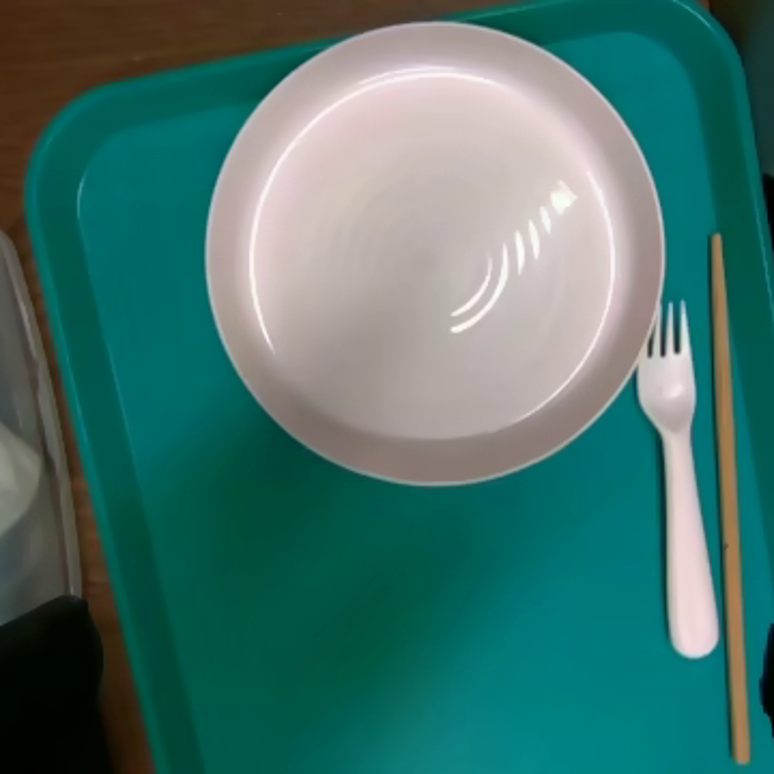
[request] gripper pushed 20 inches where it points... still short of the plate at x=437, y=248?
[reply] no
[request] how far to the fork at x=684, y=495 from the fingertips
Round it.
[reply] approximately 9 inches
[request] What is the separation between the fingertips and the teal tray at x=177, y=626? Round it.
[reply] approximately 10 inches
